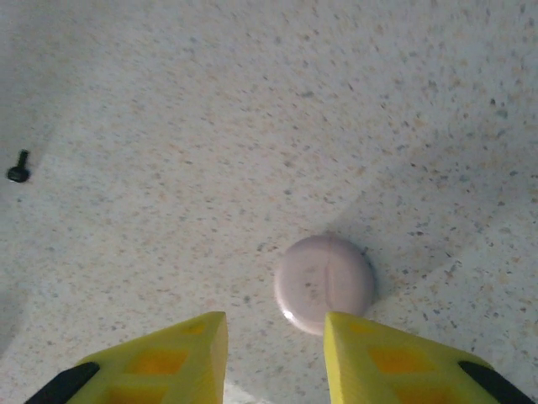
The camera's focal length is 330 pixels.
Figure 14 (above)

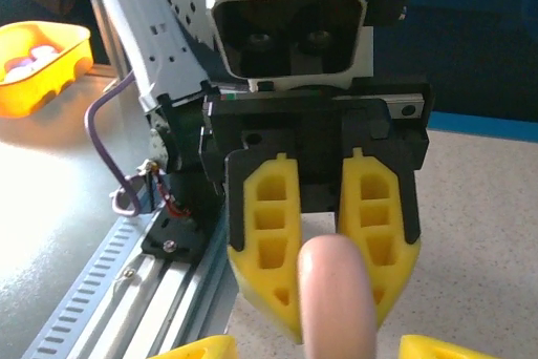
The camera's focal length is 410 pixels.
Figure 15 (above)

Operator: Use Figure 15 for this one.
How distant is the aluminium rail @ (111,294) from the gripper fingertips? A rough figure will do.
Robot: 39 cm
